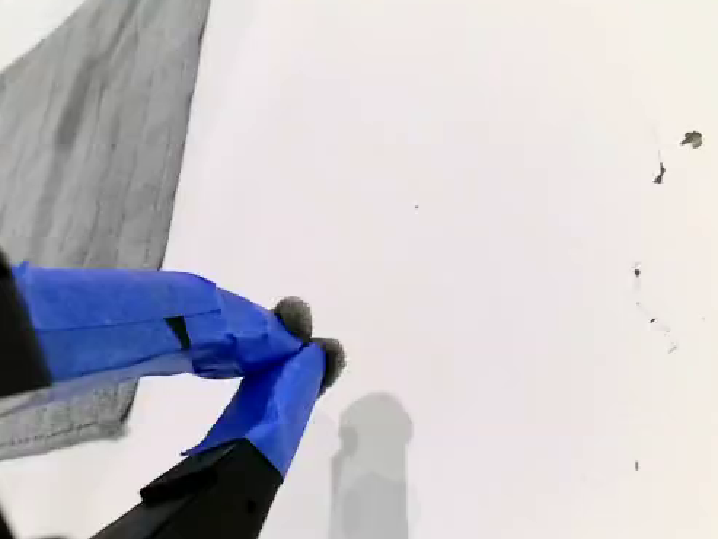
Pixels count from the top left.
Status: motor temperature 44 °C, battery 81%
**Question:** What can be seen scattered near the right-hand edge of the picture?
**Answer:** There are a few small dark specks or bits of debris.

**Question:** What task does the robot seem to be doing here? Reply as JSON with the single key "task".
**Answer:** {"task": "possibly wiping a messy surface clean with a cloth"}

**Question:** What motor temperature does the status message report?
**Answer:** 44 °C

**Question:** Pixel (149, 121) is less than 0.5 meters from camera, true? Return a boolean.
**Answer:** true

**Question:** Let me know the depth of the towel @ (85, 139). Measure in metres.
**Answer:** 0.365 meters

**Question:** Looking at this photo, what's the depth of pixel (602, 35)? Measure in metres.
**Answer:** 0.157 meters

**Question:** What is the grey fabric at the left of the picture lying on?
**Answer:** The grey fabric is lying on a plain white surface.

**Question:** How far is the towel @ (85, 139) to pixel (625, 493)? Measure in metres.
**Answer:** 0.336 meters

